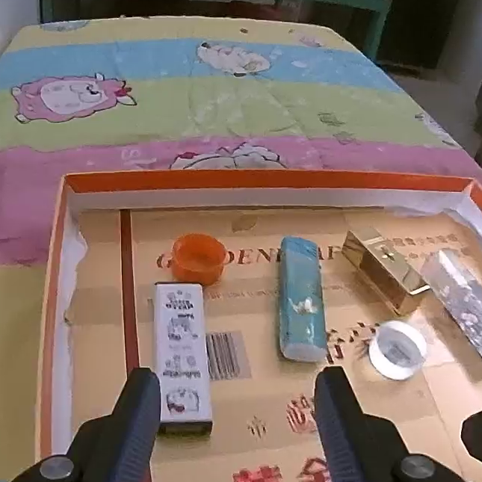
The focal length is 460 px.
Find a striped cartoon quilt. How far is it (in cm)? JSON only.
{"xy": [172, 98], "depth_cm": 41.0}
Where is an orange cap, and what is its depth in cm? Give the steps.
Pixel: (198, 256)
Edge pixels: (168, 254), (226, 263)
Size in the image = √((226 - 168)² + (263 - 254)²) = 59 px
Real size ≈ 3.2 cm
Depth = focal length × real size / size in the image = 460 × 3.2 / 59 = 24.9 cm
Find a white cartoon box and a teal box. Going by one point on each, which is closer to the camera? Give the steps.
White cartoon box: pixel (181, 337), depth ≈ 21.0 cm
Teal box: pixel (300, 297), depth ≈ 23.7 cm
Compare the depths: 21.0 < 23.7
Closer to the camera: white cartoon box
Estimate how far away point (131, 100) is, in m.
0.399
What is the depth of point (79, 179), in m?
0.260
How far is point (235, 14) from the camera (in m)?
1.415
